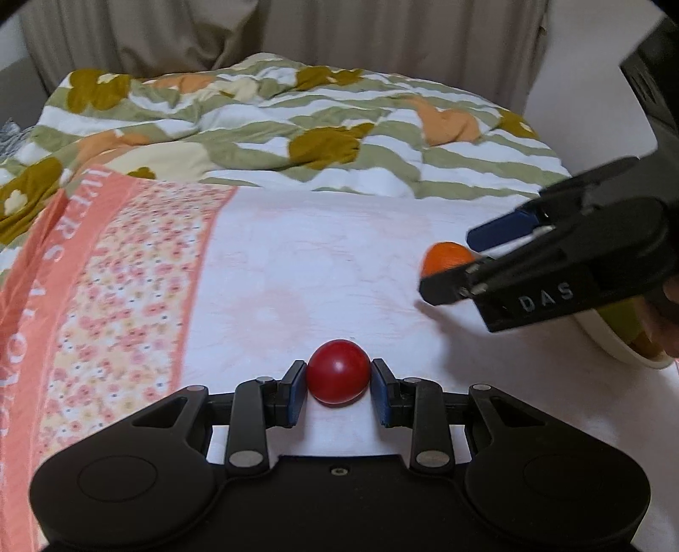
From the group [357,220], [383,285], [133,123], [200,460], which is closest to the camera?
[200,460]

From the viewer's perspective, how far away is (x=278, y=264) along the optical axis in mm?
210

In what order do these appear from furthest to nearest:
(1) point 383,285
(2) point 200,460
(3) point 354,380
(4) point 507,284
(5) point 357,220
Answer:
1. (5) point 357,220
2. (1) point 383,285
3. (3) point 354,380
4. (4) point 507,284
5. (2) point 200,460

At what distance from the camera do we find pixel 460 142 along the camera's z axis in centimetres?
70.4

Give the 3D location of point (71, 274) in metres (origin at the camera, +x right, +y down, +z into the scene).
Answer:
(-0.219, -0.018, 0.189)

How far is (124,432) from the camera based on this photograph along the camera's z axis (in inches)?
2.42

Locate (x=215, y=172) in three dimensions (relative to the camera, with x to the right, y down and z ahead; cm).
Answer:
(-23.7, -23.7, 54.3)

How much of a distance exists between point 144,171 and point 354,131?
46.1 centimetres

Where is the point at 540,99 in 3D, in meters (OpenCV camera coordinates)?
(0.799, -0.782, 0.888)

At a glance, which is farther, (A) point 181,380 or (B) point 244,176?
(B) point 244,176

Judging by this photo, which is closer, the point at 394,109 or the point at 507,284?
the point at 507,284

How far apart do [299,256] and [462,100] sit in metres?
1.000

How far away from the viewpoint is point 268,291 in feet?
0.649

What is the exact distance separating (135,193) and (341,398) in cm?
28.2

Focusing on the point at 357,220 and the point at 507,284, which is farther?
the point at 357,220

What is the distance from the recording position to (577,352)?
189 millimetres

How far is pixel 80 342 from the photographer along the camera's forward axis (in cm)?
16.2

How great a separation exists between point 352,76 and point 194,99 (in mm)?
526

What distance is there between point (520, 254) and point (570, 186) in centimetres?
8.9

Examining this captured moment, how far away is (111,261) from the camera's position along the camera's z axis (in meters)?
0.198

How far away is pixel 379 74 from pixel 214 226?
3.386 feet

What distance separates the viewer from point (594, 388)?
17.2 centimetres

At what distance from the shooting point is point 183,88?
0.684 m
